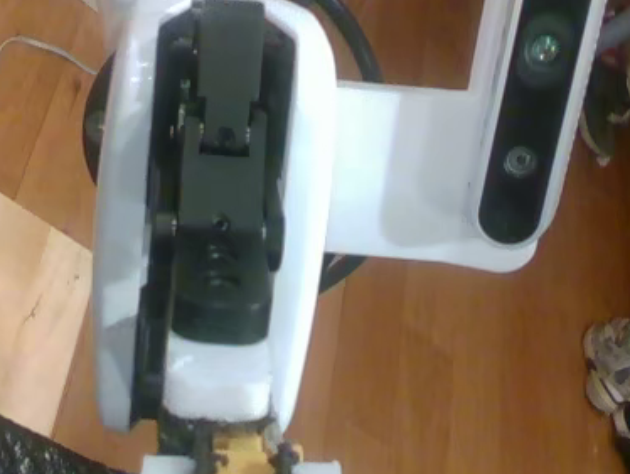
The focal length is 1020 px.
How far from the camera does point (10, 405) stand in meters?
0.636

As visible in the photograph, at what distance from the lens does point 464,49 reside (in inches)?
115.61

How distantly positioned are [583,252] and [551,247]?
18.1 cm

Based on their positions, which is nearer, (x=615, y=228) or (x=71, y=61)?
(x=71, y=61)

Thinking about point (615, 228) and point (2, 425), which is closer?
point (2, 425)

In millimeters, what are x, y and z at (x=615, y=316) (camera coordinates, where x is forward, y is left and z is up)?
(3114, -887, -236)

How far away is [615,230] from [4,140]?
85.41 inches

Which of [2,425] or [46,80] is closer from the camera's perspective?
[2,425]

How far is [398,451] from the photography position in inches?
85.45

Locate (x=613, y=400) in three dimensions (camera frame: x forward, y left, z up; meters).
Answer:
(2.824, -0.801, -0.441)

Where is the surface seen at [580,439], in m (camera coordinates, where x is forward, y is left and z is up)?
(2.750, -0.695, -0.532)

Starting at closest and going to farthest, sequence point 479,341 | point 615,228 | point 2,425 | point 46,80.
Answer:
point 2,425 → point 46,80 → point 479,341 → point 615,228

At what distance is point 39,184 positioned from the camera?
5.768 ft

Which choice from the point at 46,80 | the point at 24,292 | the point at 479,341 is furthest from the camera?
the point at 479,341

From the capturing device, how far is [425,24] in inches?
110.95

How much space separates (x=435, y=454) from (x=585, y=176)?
136.0 cm

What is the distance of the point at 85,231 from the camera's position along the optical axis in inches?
71.05

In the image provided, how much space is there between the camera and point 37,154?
5.828 feet

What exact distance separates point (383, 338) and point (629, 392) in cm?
94.8

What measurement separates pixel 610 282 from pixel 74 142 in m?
1.892

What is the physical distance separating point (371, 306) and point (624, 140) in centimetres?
167.5

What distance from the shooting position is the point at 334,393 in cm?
207.7

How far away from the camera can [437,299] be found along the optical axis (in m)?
2.459
